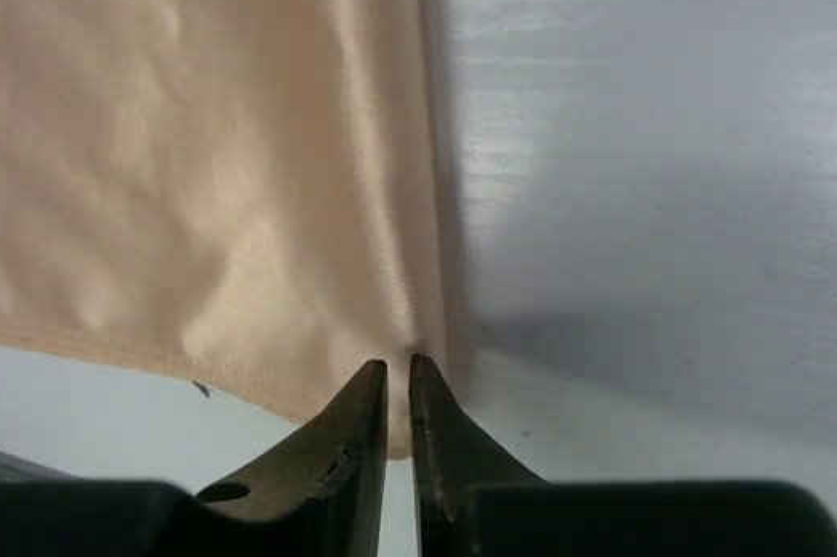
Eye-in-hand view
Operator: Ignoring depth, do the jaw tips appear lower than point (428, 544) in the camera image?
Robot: no
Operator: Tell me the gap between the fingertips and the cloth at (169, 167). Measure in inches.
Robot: 3 in
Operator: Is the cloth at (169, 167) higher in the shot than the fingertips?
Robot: yes
